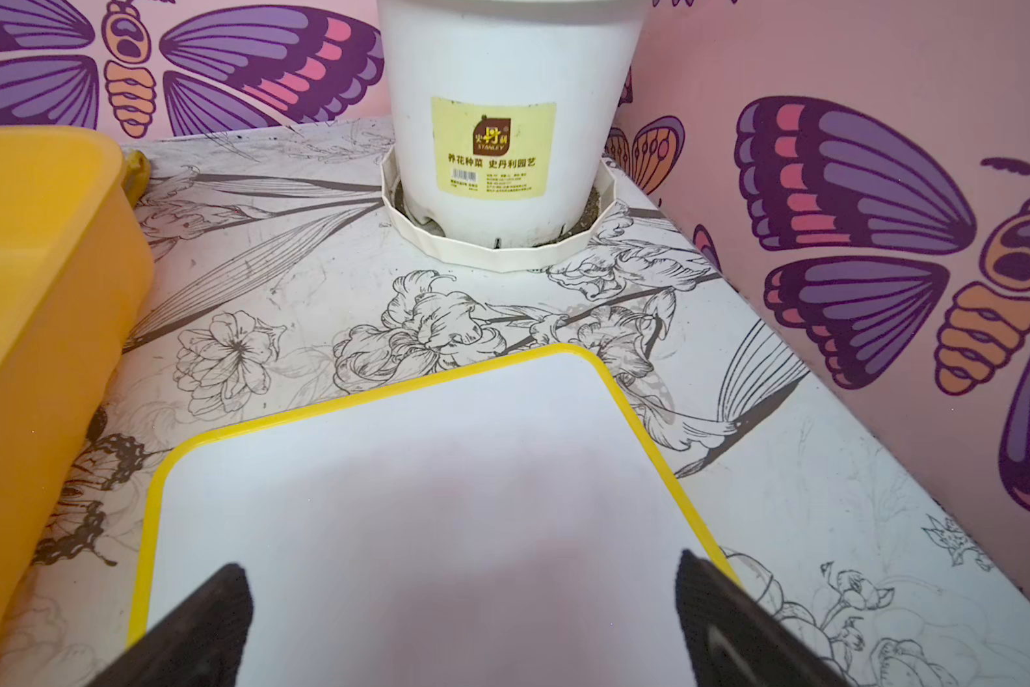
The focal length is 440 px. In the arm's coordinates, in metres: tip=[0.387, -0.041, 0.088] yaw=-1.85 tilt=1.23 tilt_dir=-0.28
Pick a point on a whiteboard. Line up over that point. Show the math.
Whiteboard: at (454, 529)
Spot straight below the gripper: (464, 664)
Gap right in the image ≈ -0.005 m
Gap up in the image ≈ 0.041 m
Image right, in the arm's axes = (cos(yaw), sin(yaw)) = (cos(-1.85), sin(-1.85)) = (-0.276, -0.961)
Image up, in the arm's axes = (-sin(yaw), cos(yaw)) = (0.961, -0.276)
Move = gap right · image right + gap up · image up = -0.005 · (-0.276, -0.961) + 0.041 · (0.961, -0.276) = (0.041, -0.007) m
Target = tip + move = (0.387, -0.041) + (0.041, -0.007) = (0.428, -0.048) m
Length of the move = √(0.041² + (-0.007)²) = 0.042 m
Lined up before moving (within 0.02 m)? 0.042 ≥ 0.02, so no
